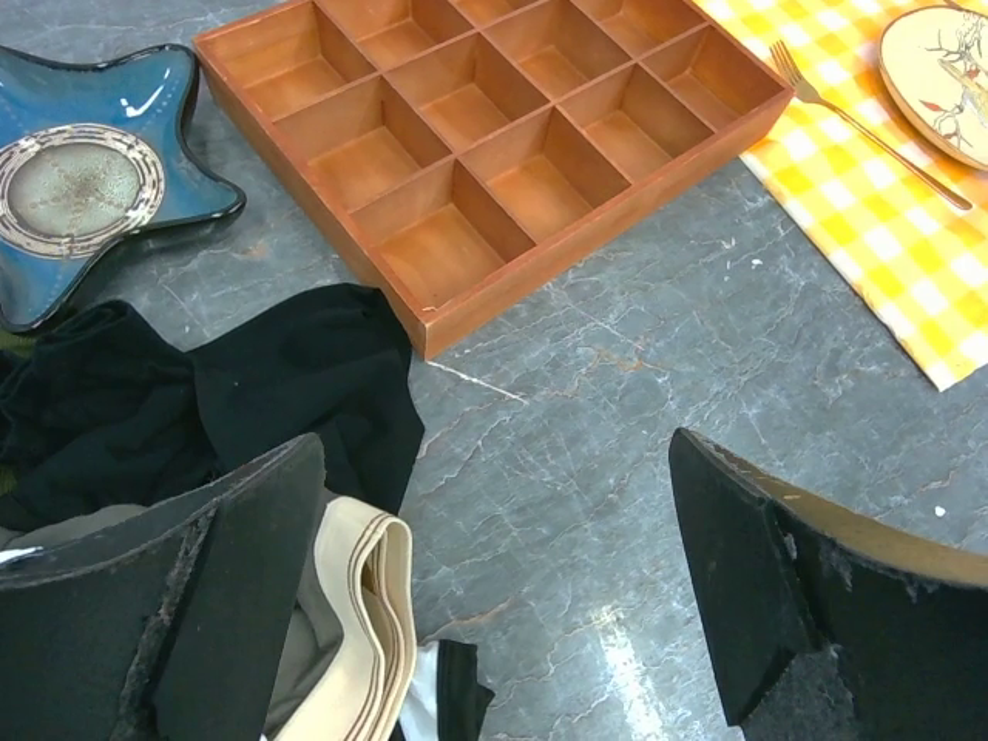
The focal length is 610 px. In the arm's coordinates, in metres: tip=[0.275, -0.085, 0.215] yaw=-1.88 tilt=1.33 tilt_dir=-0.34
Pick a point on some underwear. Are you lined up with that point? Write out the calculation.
Underwear: pixel (306, 636)
Where the gripper would land if lowered straight down: (454, 569)
Gap right in the picture ~ -0.071 m
Gap up in the picture ~ -0.035 m
Picture right, in the arm's axes = (cos(yaw), sin(yaw)) = (cos(-1.88), sin(-1.88)) = (-0.304, -0.953)
Picture up, in the arm's axes = (-sin(yaw), cos(yaw)) = (0.953, -0.304)
Move = gap right * picture right + gap up * picture up = -0.071 * (-0.304, -0.953) + (-0.035) * (0.953, -0.304) = (-0.012, 0.078) m
New position = tip + move = (0.275, -0.085) + (-0.012, 0.078) = (0.263, -0.007) m
Length of the move = sqrt((-0.012)**2 + 0.078**2) = 0.079 m
Lined up (within 0.02 m)? 0.079 >= 0.02, so no
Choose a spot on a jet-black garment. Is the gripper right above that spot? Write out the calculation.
Jet-black garment: pixel (301, 388)
Where the gripper would land if lowered straight down: (454, 569)
Gap right in the picture ~ -0.087 m
Gap up in the picture ~ 0.087 m
Picture right, in the arm's axes = (cos(yaw), sin(yaw)) = (cos(-1.88), sin(-1.88)) = (-0.304, -0.953)
Picture up, in the arm's axes = (-sin(yaw), cos(yaw)) = (0.953, -0.304)
Move = gap right * picture right + gap up * picture up = -0.087 * (-0.304, -0.953) + 0.087 * (0.953, -0.304) = (0.109, 0.056) m
New position = tip + move = (0.275, -0.085) + (0.109, 0.056) = (0.384, -0.029) m
Length of the move = sqrt(0.109**2 + 0.056**2) = 0.123 m
Lined up (within 0.02 m)? 0.123 >= 0.02, so no
